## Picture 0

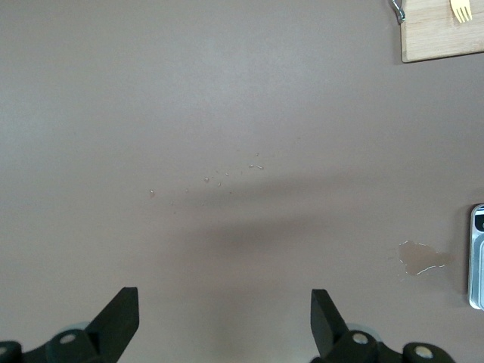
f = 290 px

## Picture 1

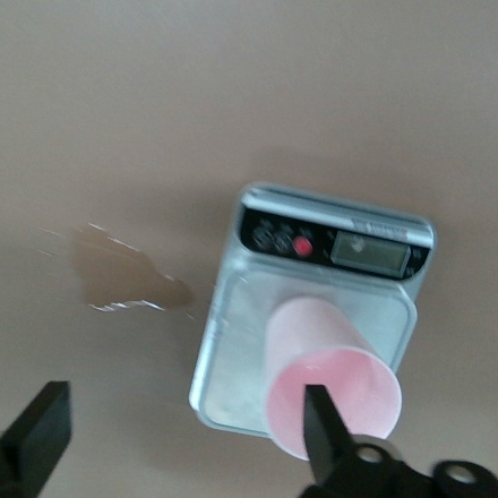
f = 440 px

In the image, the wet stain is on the left.
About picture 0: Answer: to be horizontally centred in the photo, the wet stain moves left.
